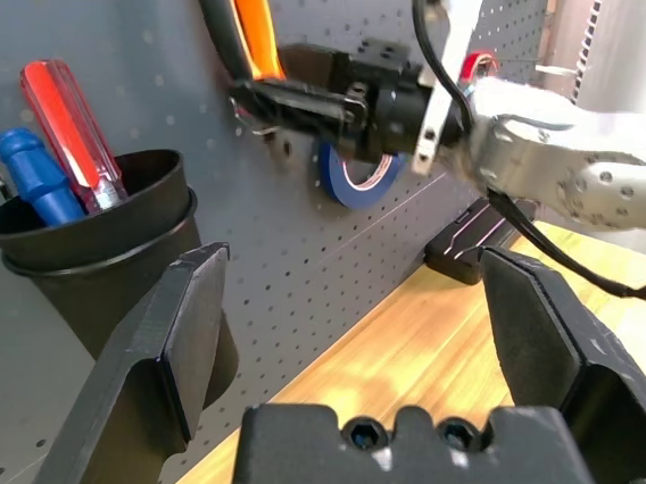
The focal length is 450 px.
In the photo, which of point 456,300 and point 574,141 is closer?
point 574,141

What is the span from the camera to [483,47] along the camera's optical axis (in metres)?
0.552

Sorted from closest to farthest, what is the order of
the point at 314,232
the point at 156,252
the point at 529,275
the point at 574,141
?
1. the point at 529,275
2. the point at 156,252
3. the point at 574,141
4. the point at 314,232

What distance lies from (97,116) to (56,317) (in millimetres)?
122

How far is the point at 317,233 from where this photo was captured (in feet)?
1.404

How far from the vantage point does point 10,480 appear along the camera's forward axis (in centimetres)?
28.1

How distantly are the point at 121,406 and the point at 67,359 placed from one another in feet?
0.826

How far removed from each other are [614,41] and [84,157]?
3.183ft

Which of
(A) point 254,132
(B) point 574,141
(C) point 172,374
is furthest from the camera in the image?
(A) point 254,132

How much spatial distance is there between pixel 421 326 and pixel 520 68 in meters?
0.420

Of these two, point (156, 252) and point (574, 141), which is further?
point (574, 141)

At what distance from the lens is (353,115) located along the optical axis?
26.6 cm

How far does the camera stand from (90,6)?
224 millimetres

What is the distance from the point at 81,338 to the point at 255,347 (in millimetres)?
223

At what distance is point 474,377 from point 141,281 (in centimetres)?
38.7

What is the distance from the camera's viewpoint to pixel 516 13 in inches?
23.18

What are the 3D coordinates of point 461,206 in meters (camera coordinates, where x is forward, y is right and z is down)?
(0.661, 0.203, -0.053)

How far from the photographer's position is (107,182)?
21.6cm

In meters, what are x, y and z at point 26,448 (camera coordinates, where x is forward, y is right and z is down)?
(0.282, -0.188, 0.131)

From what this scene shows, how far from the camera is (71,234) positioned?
16.2 cm

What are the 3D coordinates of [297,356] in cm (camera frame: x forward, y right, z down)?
(47.2, -2.8, 12.0)

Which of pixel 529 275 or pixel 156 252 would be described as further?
pixel 156 252

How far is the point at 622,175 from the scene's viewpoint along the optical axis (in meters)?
0.228
